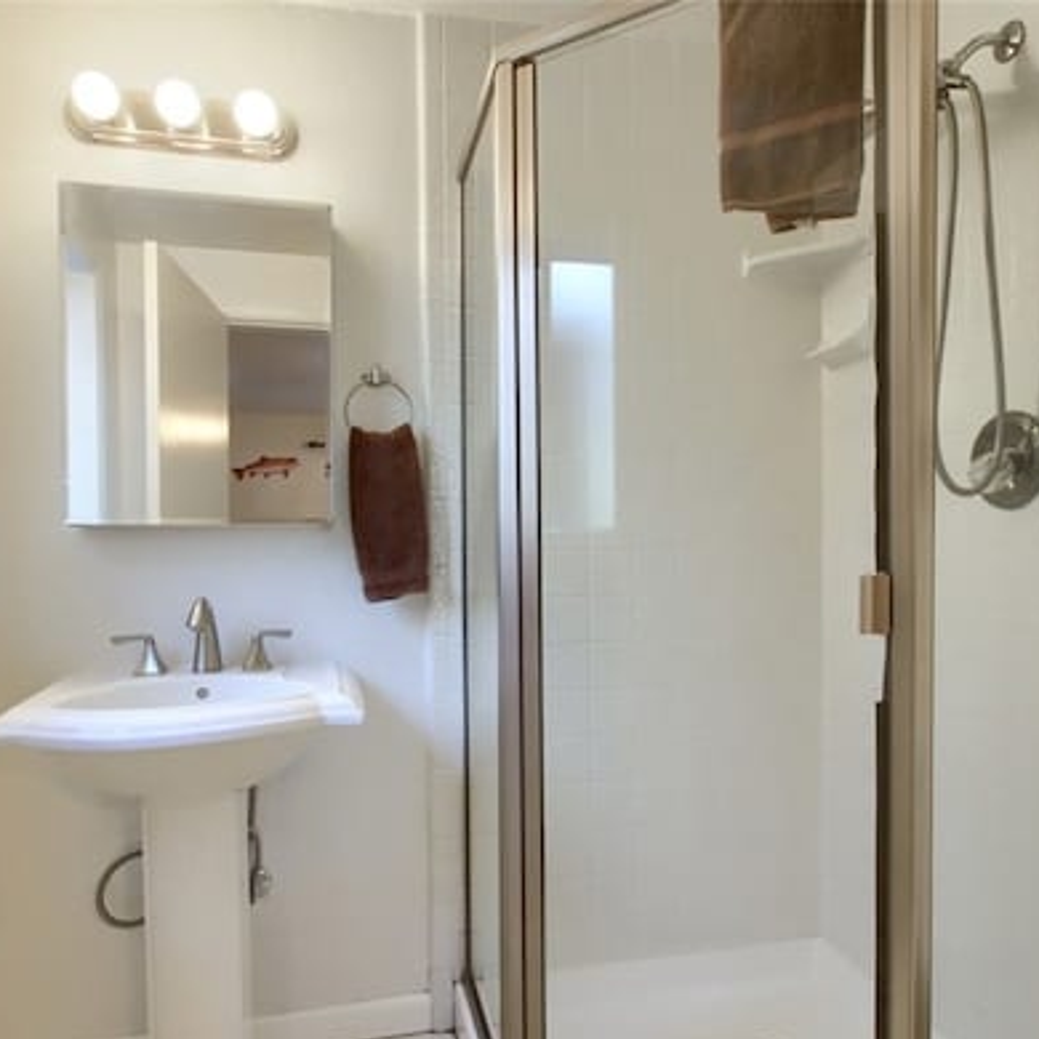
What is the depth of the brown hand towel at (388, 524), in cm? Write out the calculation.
Opposite edges: (382, 431), (395, 600)
Physical span ≈ 36.0 cm
Span in the image = √((395 − 382)² + (600 − 431)²) = 169 px
Focal length ≈ 800 px
Distance = focal length × physical span / span in the image = 800 × 36.0 / 169 = 170.4 cm
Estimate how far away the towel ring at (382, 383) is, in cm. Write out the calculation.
Opposite edges: (342, 404), (413, 403)
Physical span ≈ 15.5 cm
Span in the image = √((413 − 342)² + (404 − 403)²) = 71 px
Distance = focal length × physical span / span in the image = 800 × 15.5 / 71 = 174.6 cm
